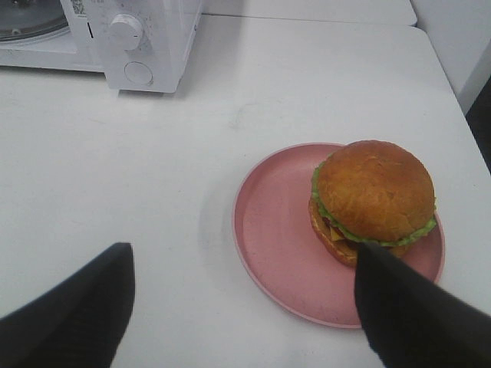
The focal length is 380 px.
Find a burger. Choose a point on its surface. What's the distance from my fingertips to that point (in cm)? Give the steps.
Where the fingertips would meet: at (246, 268), depth ≈ 12.0 cm
Burger: at (372, 195), depth ≈ 32.6 cm
Ahead = object depth - fingertip depth = 32.6 - 12.0 = 20.6 cm
Right of the fingertips ≈ 10.7 cm
Down from the fingertips ≈ -0.9 cm
Straight-line distance = √(ahead² + right² + down²) = √(20.6² + 10.7² + (-0.9)²) = 23.2 cm
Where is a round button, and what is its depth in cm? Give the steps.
Pixel: (125, 27)
Edges: (118, 46), (133, 16)
Size in pixels = √((133 - 118)² + (46 - 16)²) = 34 px
Actual size ≈ 3.8 cm
Depth = focal length × actual size / size in pixels = 380 × 3.8 / 34 = 42.5 cm
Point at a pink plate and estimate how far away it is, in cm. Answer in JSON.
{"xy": [284, 256], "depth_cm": 38.4}
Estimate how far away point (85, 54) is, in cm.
48.8
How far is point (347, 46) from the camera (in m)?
0.64
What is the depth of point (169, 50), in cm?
47.3
